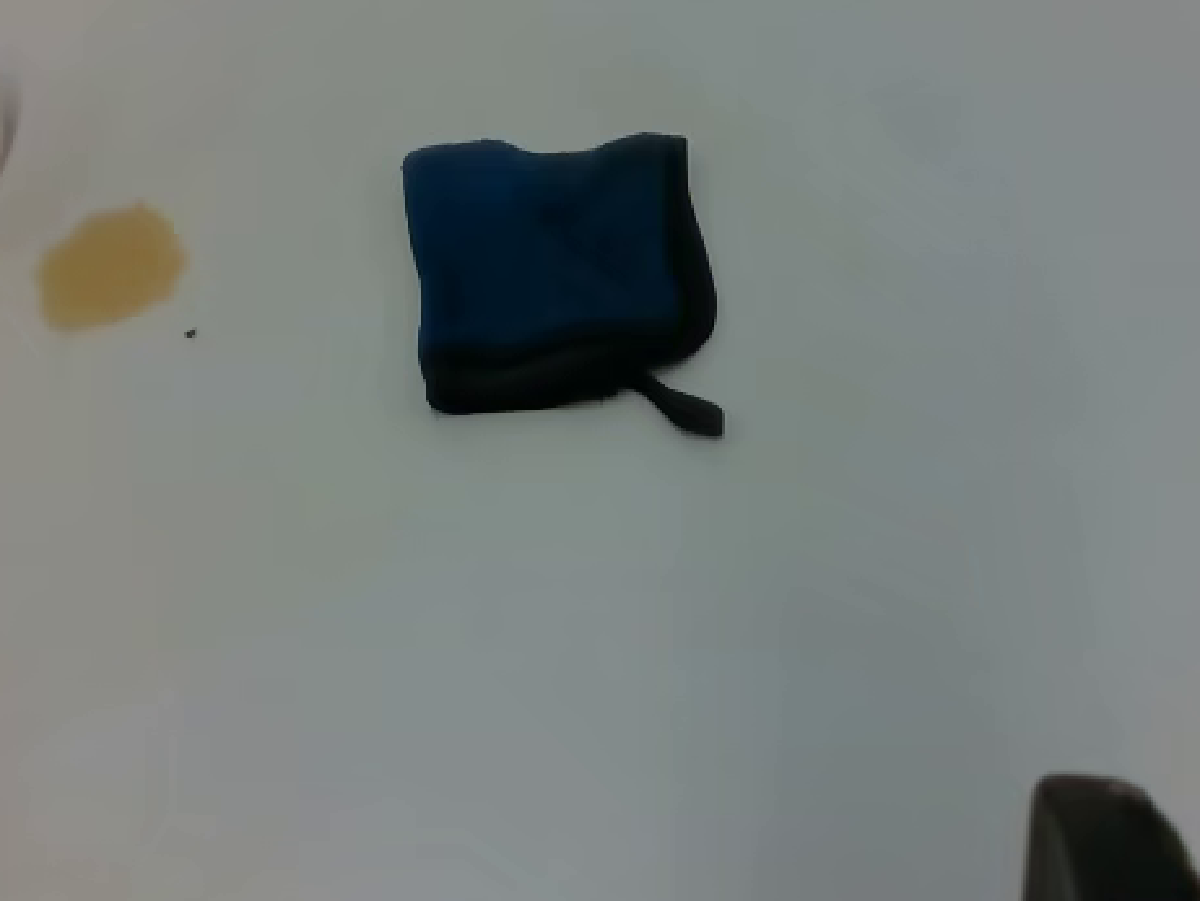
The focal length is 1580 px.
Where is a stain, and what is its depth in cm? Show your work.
Location: (120, 260)
Edge pixels: (42, 300), (174, 234)
Size in the image = sqrt((174 - 42)^2 + (300 - 234)^2) = 148 px
Real size ≈ 5.5 cm
Distance = focal length * real size / size in the image = 1580 * 5.5 / 148 = 58.7 cm
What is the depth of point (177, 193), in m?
0.626
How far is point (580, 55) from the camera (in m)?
0.657
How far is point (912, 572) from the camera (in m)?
0.513
